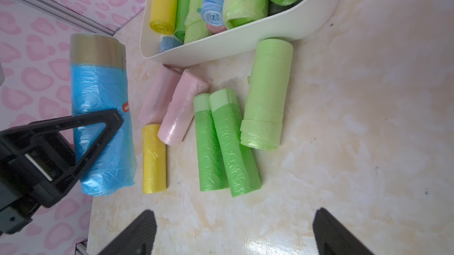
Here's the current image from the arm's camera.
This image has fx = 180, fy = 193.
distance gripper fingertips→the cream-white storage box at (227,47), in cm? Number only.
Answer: 24.2
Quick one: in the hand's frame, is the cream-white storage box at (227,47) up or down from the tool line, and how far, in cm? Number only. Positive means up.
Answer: 5.2
